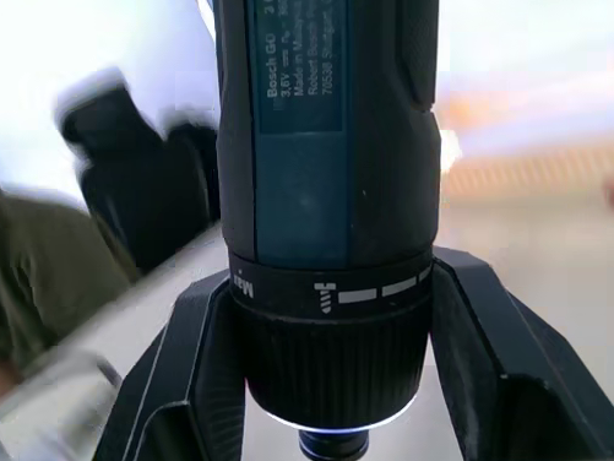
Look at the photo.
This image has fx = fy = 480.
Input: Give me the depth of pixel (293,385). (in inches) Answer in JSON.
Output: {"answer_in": 3.2}
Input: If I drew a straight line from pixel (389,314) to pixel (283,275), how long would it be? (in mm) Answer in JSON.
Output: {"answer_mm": 18}
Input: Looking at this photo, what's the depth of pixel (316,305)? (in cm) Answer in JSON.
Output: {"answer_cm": 7.4}
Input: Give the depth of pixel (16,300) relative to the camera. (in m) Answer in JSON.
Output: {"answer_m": 0.858}
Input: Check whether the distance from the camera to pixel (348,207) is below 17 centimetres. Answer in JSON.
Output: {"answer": true}
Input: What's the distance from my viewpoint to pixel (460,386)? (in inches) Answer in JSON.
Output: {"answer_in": 2.9}
